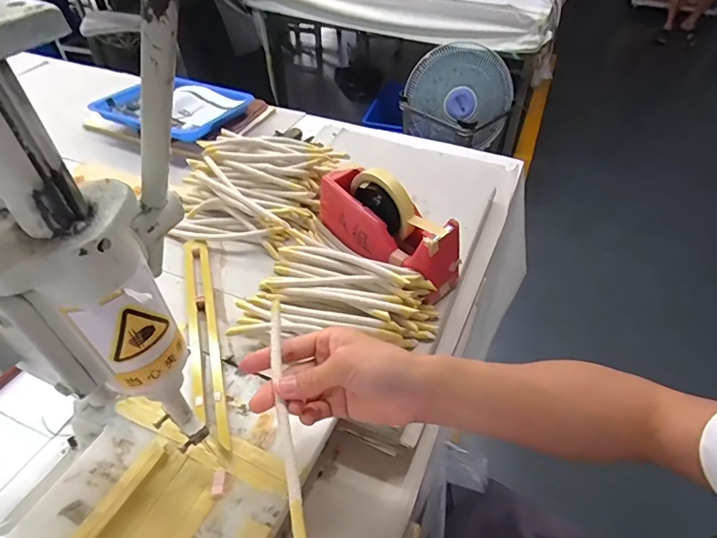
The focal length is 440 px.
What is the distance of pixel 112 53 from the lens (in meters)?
2.21

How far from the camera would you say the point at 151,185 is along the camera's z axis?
321 millimetres

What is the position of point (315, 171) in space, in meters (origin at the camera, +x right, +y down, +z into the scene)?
(-0.062, -0.142, 0.647)

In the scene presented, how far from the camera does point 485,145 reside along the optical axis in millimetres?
1725

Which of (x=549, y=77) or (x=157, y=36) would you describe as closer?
(x=157, y=36)

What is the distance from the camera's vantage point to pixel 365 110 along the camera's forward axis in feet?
7.09

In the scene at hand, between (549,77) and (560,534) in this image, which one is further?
(549,77)

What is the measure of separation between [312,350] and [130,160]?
0.71 metres

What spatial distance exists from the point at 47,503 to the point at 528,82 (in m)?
2.00

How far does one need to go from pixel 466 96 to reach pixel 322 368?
1507 millimetres

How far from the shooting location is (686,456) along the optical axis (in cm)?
35.2

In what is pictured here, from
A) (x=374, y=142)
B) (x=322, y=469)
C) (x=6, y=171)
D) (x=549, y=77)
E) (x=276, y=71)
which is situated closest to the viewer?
(x=6, y=171)

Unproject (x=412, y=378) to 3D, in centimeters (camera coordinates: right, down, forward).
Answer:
(4.3, 8.7, 35.1)

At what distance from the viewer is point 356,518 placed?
43.9 cm

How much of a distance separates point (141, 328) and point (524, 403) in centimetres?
29.8

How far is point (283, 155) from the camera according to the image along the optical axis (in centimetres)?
67.4

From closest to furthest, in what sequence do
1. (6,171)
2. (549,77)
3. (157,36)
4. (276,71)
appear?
(6,171) < (157,36) < (549,77) < (276,71)

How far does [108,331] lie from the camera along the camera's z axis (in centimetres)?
26.7

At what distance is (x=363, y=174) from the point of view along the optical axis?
537mm

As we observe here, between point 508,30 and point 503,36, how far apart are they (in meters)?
0.03

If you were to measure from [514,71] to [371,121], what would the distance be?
648mm

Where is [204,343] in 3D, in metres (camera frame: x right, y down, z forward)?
(-0.172, 0.083, 0.505)

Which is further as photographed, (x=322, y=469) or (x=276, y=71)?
(x=276, y=71)
